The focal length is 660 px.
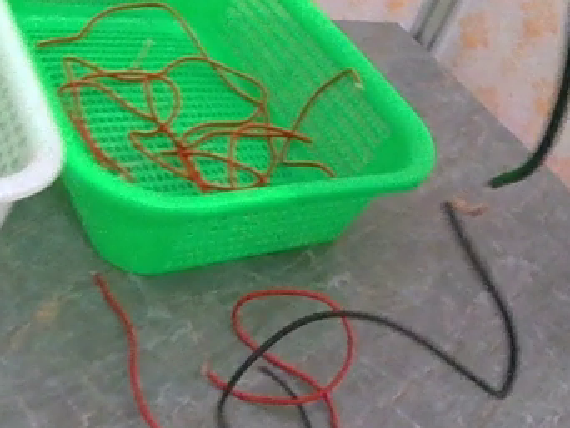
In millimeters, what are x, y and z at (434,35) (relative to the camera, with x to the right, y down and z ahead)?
(199, -236, 890)

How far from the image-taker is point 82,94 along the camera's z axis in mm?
531

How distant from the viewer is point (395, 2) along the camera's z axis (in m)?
0.86

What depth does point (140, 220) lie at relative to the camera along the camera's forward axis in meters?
0.36

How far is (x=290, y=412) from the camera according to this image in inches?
15.08

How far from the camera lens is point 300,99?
1.860ft

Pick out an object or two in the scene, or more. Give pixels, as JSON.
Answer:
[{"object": "red cable", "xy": [327, 393]}, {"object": "green basket", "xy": [260, 218]}]

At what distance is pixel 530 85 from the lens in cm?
80.1

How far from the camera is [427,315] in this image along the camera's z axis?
0.48m

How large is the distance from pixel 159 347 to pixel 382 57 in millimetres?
512

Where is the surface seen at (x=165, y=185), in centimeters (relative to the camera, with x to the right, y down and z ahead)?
(-8.7, -2.0, 48.4)

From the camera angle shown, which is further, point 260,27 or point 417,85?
point 417,85

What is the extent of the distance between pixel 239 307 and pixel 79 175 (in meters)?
0.15

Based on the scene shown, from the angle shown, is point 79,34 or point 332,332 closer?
point 332,332

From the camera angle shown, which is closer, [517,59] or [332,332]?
[332,332]

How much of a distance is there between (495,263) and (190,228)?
0.30m

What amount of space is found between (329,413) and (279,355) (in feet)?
0.16

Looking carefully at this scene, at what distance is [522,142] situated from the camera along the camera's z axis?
2.688 ft
